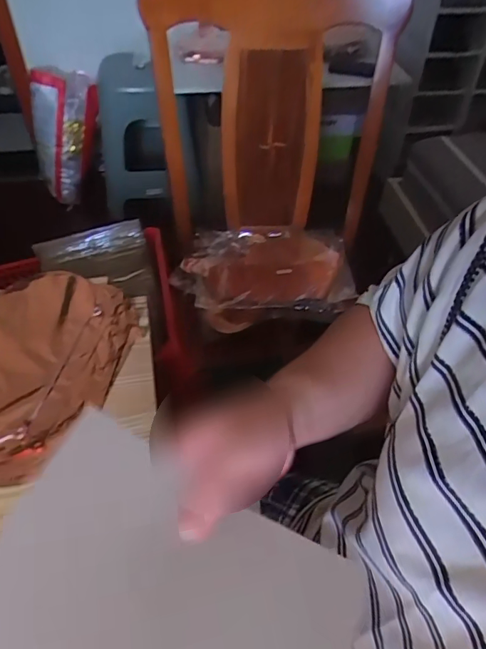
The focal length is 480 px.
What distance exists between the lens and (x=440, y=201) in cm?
198.7

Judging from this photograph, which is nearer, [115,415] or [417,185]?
[115,415]

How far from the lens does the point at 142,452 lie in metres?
0.292

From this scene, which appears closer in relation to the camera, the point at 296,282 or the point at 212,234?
the point at 296,282

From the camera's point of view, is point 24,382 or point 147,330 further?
point 147,330

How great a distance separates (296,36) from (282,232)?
38.0 centimetres

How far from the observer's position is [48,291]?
55.4cm

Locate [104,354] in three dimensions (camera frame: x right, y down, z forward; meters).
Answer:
(-0.140, 0.030, 0.484)

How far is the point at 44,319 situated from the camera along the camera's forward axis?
532 mm

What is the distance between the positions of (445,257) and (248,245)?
29.59 inches

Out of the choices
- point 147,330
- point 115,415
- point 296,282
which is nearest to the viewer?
point 115,415

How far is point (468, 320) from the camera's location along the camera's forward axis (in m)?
0.275

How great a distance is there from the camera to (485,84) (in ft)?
7.668

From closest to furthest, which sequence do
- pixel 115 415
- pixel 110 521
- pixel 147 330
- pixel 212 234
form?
pixel 110 521
pixel 115 415
pixel 147 330
pixel 212 234

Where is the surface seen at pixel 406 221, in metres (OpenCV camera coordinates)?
(0.704, -0.443, 2.060)

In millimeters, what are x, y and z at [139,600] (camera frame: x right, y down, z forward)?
(-59, 157, 273)

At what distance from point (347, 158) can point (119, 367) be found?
7.920 ft

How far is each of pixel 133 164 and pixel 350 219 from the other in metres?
1.554

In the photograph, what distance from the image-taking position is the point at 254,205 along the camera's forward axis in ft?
3.809

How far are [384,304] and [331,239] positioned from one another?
27.26 inches

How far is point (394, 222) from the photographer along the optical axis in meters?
2.041

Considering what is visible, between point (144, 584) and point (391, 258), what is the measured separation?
2.034m

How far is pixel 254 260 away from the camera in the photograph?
1.018 m
